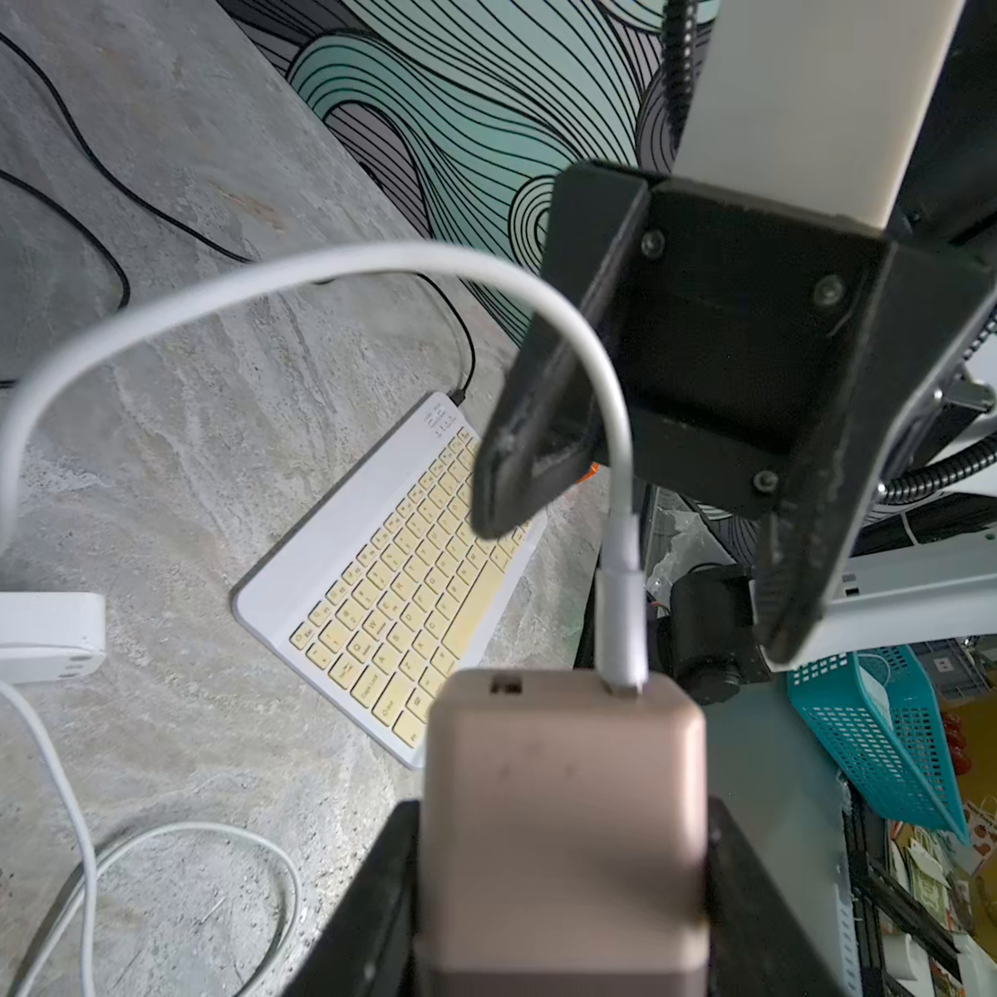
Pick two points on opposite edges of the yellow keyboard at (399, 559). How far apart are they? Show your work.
Actual size ≈ 14.5 cm
Edges: (330, 497), (488, 638)
Size in the image = √((488 - 330)² + (638 - 497)²) = 212 px
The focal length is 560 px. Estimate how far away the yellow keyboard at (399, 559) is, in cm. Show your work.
Depth = focal length · actual size / size in the image = 560 · 14.5 / 212 = 38.3 cm
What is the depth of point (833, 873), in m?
0.66
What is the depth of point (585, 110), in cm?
51.7
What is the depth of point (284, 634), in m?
0.32
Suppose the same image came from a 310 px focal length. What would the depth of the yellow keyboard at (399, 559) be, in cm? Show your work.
Depth = focal length · actual size / size in the image = 310 · 14.5 / 212 = 21.2 cm
